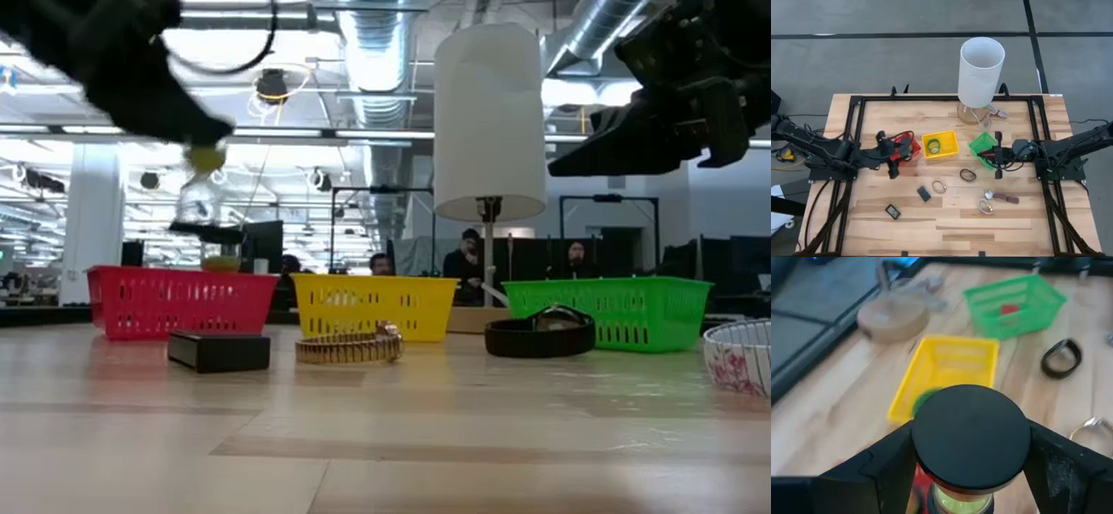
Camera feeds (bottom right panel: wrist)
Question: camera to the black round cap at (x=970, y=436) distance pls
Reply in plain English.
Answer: Maybe 3.4 in.

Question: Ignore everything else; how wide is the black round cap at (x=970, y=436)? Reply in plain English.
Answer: 1.7 in

